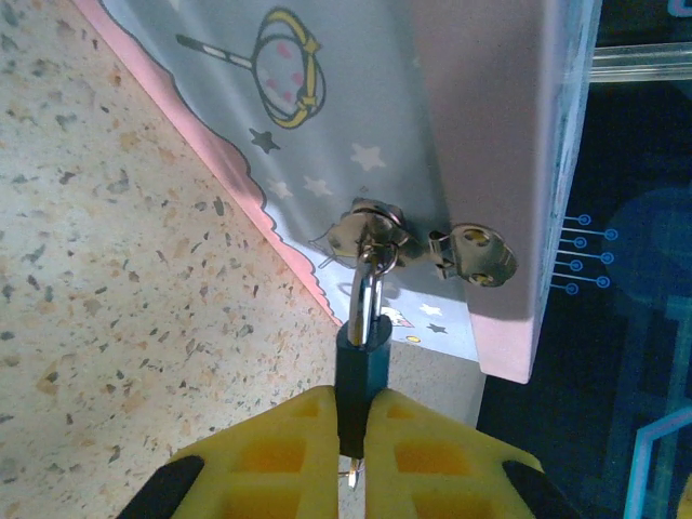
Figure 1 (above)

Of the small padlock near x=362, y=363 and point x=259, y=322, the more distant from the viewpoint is point x=259, y=322.
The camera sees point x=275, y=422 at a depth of 7.4 centimetres.
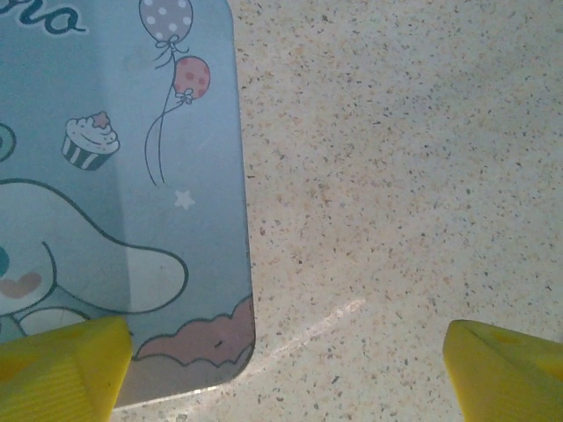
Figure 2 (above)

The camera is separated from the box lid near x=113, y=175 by 9.6 centimetres.
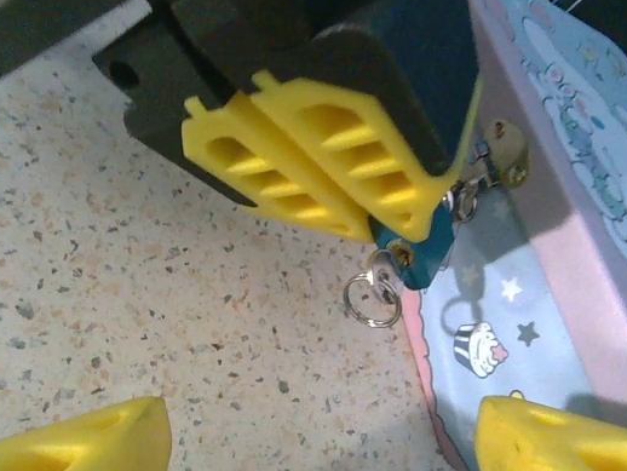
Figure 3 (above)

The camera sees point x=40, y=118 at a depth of 13.9 centimetres.
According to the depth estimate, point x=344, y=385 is 14.9 centimetres from the camera.
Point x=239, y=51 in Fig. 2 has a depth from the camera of 18.5 centimetres.
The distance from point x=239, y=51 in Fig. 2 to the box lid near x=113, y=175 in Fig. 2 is 12.0 centimetres.
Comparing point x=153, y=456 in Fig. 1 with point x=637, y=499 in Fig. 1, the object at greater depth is point x=637, y=499 in Fig. 1.
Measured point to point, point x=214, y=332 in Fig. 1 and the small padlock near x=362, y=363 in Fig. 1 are 4.9 centimetres apart.
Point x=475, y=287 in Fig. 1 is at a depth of 9.4 centimetres.
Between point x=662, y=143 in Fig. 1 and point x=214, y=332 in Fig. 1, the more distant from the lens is point x=662, y=143 in Fig. 1.
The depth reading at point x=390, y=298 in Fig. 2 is 20.9 centimetres.
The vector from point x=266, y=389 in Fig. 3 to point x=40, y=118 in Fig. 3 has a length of 10.3 centimetres.
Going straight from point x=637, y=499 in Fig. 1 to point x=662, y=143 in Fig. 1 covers 50.7 centimetres.
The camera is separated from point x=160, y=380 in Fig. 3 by 12.1 centimetres.
